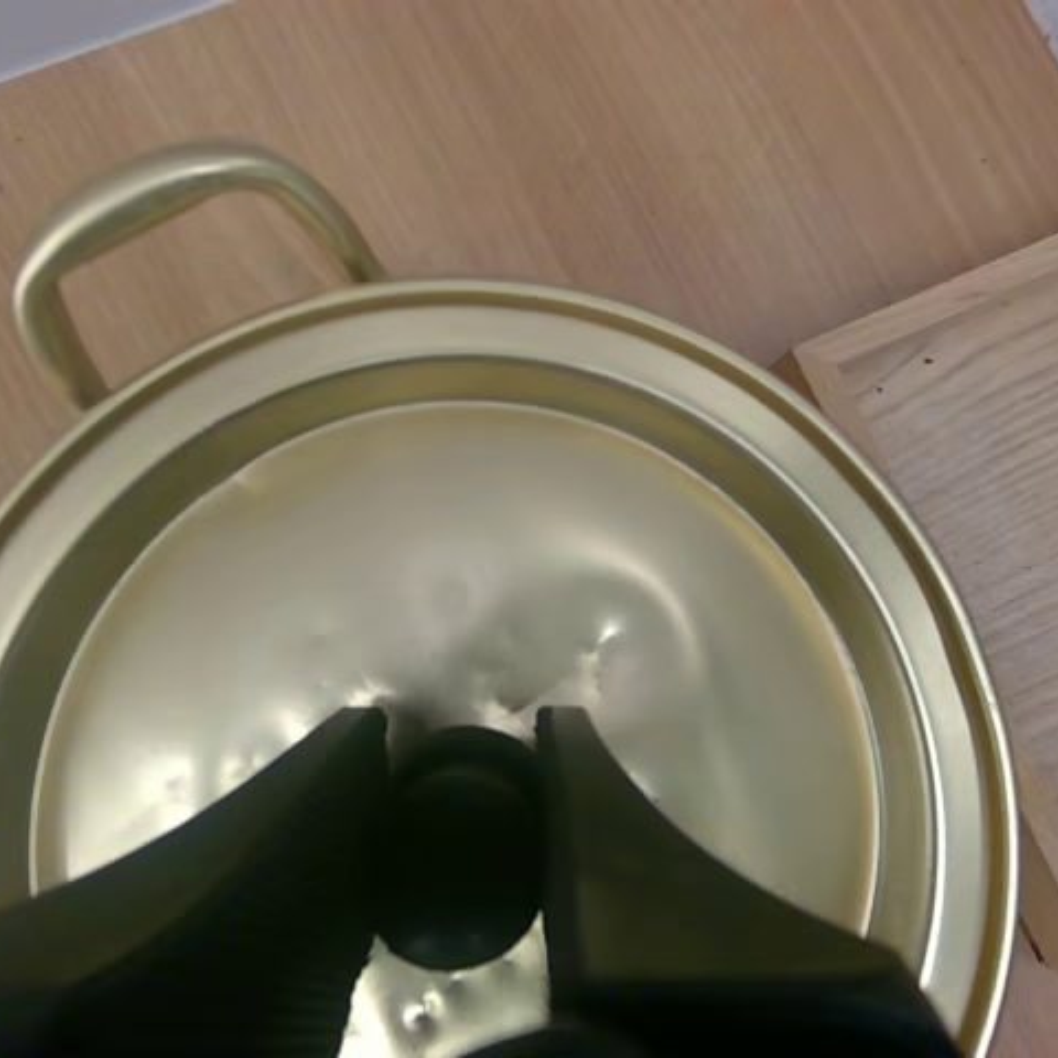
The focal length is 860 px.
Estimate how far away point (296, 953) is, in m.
0.09
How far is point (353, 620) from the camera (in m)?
0.14
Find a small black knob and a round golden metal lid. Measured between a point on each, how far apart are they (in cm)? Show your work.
Small black knob: pixel (459, 867), depth ~ 11.4 cm
Round golden metal lid: pixel (494, 530), depth ~ 14.0 cm
Difference in the image plane ~ 4.5 cm
Depth difference = 14.0 - 11.4 = 2.6 cm
Distance = sqrt(difference in the image plane**2 + depth difference**2) = sqrt(4.5**2 + 2.6**2) = 5.2 cm
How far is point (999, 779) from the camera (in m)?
0.14
